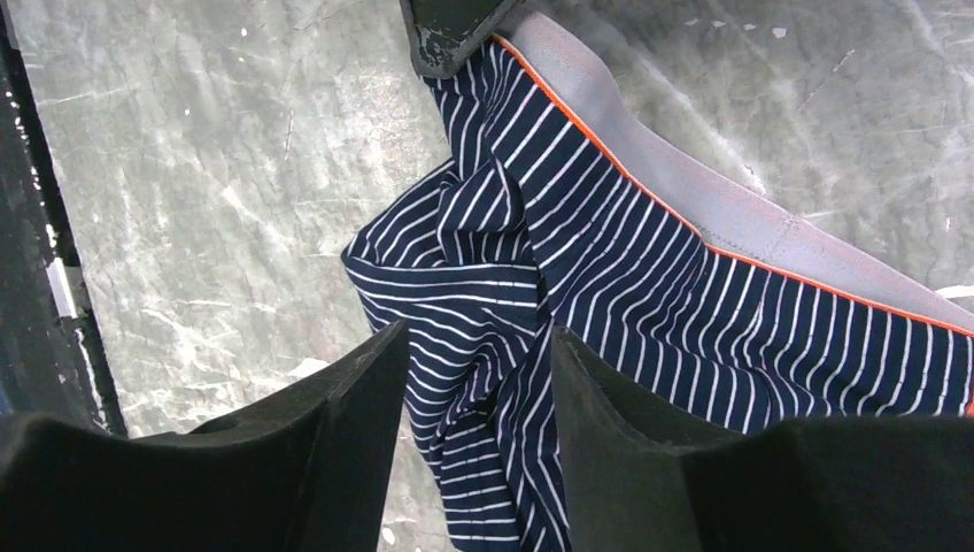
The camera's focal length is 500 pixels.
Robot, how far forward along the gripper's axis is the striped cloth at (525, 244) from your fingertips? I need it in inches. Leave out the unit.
1.6
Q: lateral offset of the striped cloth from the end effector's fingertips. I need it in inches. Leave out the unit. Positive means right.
+0.6
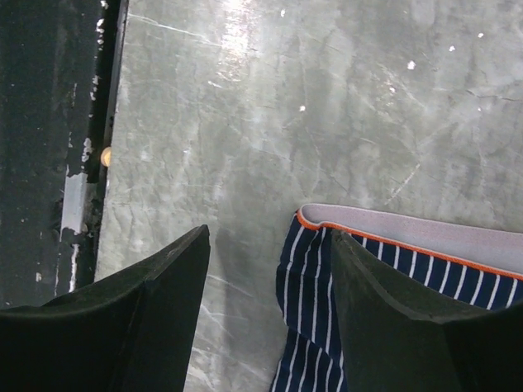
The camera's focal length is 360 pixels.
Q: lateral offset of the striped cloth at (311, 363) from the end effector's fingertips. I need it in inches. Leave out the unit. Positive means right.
+0.8
